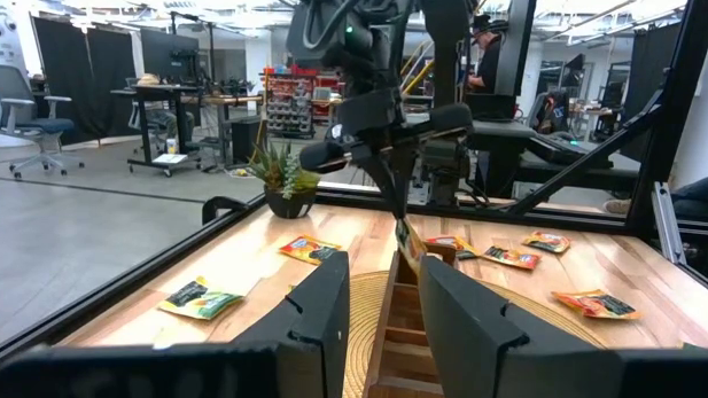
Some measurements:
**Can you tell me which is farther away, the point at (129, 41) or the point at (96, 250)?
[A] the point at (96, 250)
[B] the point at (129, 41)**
[B] the point at (129, 41)

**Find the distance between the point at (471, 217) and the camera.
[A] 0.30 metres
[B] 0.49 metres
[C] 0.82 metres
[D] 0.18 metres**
[C] 0.82 metres

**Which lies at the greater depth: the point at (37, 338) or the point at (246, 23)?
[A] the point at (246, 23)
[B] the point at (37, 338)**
[A] the point at (246, 23)

